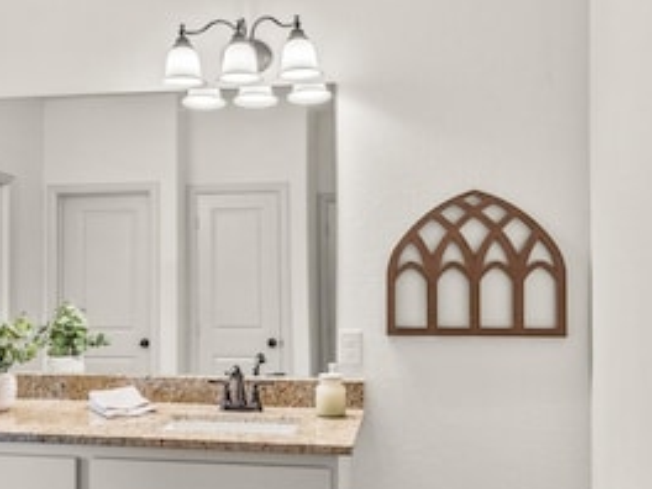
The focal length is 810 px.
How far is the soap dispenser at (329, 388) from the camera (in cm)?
253.2
